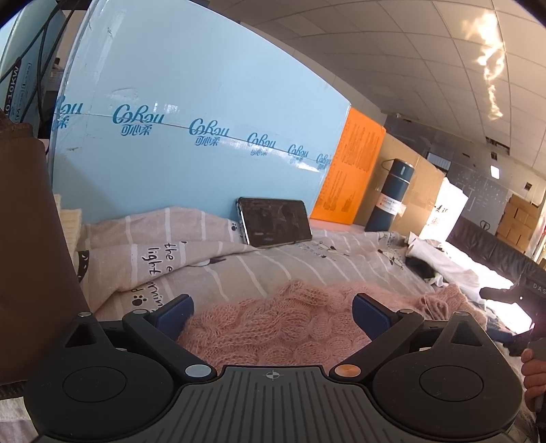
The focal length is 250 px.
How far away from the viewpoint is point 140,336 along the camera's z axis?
74 millimetres

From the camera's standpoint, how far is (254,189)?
359 millimetres

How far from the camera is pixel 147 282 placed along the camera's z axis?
192mm

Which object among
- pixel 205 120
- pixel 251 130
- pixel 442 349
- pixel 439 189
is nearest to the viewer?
pixel 442 349

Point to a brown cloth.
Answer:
(30, 256)

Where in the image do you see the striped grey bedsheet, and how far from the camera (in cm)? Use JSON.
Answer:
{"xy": [273, 266], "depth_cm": 28.5}

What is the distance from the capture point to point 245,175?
1.095 feet

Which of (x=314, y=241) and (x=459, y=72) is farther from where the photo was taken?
(x=459, y=72)

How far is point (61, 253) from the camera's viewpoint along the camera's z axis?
0.106 m

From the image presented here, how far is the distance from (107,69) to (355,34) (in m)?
3.513

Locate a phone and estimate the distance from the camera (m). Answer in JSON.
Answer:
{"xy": [274, 222], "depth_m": 0.384}

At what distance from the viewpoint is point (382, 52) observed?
2.595 meters

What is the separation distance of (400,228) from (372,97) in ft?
17.669

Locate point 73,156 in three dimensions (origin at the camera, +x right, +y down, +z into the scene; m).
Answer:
(-0.178, -0.069, 0.166)

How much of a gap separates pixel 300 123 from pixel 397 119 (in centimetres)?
660.9

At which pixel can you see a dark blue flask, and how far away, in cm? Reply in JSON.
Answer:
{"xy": [391, 196], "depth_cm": 60.6}

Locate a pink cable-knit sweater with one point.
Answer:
(273, 327)

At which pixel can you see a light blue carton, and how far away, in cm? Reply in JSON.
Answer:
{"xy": [191, 119], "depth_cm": 23.9}

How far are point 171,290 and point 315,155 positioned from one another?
1.113ft

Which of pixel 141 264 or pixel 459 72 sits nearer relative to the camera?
pixel 141 264

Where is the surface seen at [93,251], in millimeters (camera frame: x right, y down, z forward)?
(-144, 14, 166)

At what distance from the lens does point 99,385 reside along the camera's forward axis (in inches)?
1.79

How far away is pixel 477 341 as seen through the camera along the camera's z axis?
64 mm
